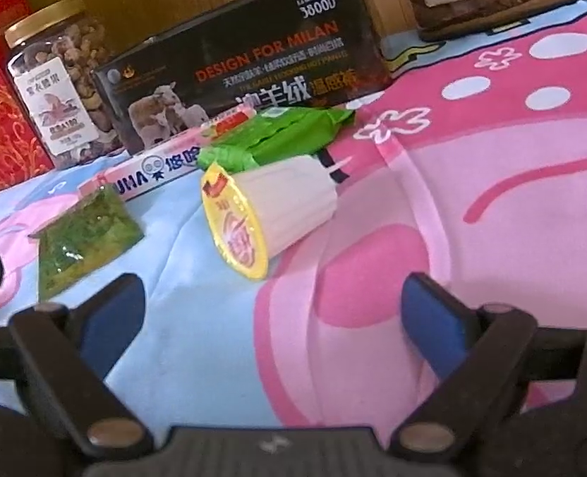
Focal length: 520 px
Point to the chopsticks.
Not in frame
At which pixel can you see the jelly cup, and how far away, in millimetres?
(271,213), 192 mm
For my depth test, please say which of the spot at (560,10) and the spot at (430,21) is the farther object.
The spot at (430,21)
